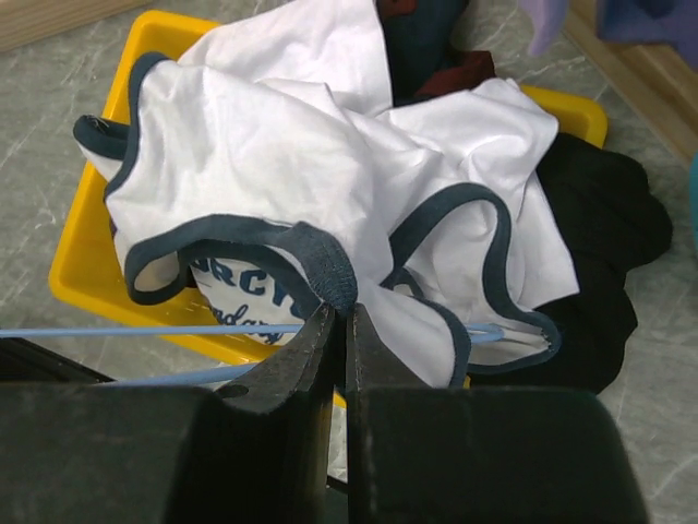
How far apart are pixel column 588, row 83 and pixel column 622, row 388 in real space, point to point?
23.9 centimeters

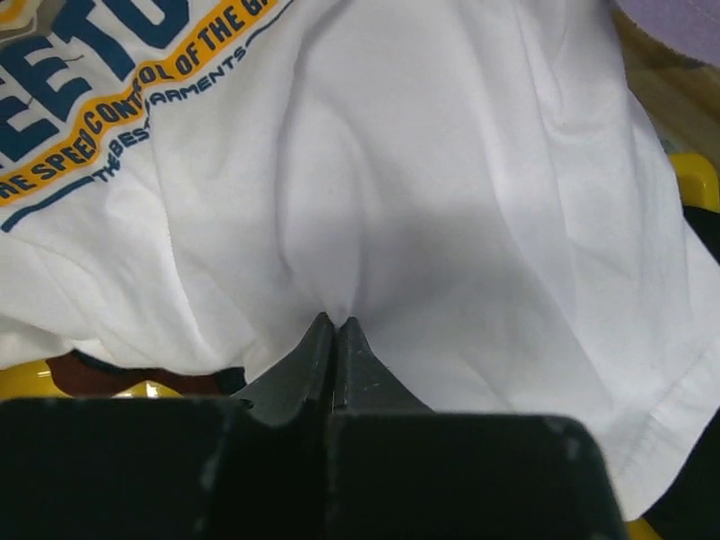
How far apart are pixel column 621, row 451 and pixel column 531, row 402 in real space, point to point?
5.8 centimeters

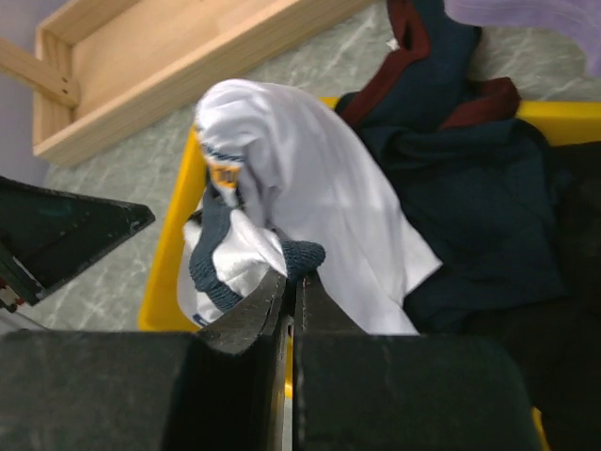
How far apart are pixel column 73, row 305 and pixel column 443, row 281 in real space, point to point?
47.1 centimeters

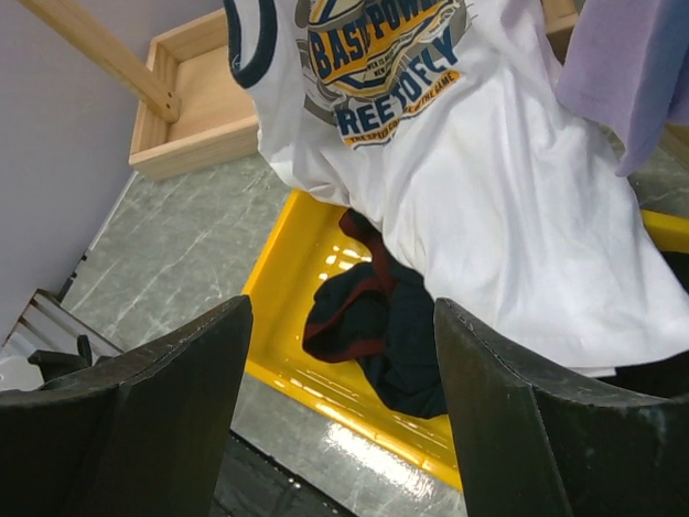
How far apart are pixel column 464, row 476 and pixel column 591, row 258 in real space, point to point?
23.8 centimeters

